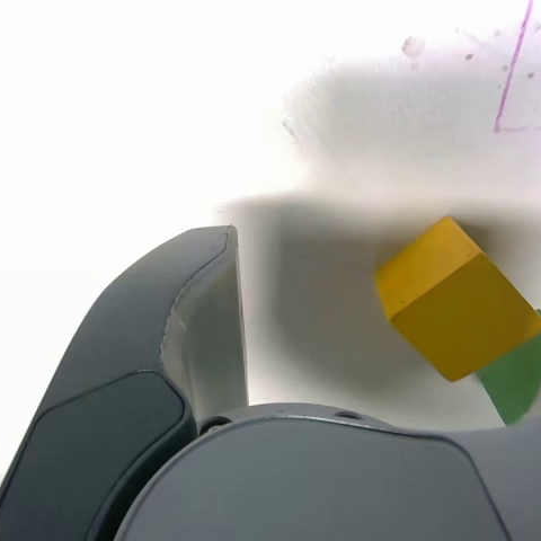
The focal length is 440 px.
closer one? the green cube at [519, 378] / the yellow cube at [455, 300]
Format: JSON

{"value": "yellow cube"}

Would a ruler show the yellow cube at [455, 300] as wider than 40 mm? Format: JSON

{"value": true}

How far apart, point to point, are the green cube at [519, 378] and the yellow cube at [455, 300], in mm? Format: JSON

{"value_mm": 63}

